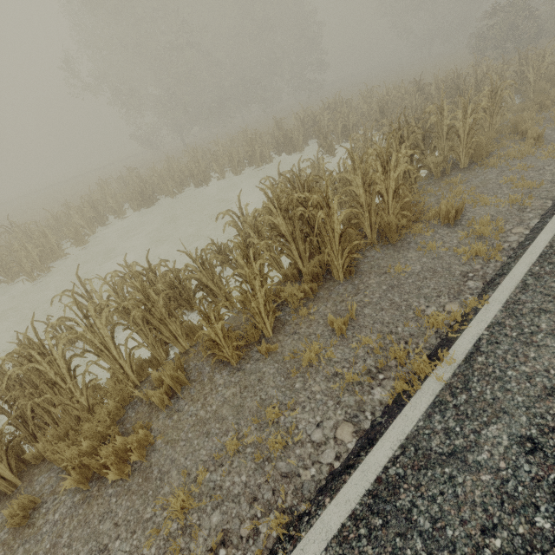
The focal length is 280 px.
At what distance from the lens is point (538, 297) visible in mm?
3488

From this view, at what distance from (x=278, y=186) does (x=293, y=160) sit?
12115 mm

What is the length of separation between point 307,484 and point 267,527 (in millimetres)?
496

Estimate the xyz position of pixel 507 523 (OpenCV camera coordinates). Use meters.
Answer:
(1.67, 1.78, 2.01)

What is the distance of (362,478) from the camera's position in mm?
2514

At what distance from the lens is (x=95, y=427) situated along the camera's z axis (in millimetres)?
3600

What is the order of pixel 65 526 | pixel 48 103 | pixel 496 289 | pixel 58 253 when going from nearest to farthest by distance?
pixel 65 526 < pixel 496 289 < pixel 58 253 < pixel 48 103

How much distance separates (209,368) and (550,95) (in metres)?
13.9

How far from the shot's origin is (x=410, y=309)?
4.14 meters

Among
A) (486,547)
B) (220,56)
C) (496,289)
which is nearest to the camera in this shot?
(486,547)

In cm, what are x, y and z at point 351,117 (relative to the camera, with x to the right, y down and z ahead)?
(398, -858, 1488)

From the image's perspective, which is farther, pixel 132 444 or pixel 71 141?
pixel 71 141

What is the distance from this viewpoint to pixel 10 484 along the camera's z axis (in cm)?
355

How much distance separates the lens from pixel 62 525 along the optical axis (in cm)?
306

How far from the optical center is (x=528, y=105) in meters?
9.65

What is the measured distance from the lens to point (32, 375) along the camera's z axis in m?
4.10

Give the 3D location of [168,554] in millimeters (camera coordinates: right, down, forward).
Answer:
(-959, 2441, 2445)

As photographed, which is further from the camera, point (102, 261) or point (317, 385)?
point (102, 261)

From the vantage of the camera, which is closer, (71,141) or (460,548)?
(460,548)

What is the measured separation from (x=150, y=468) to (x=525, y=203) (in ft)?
24.9
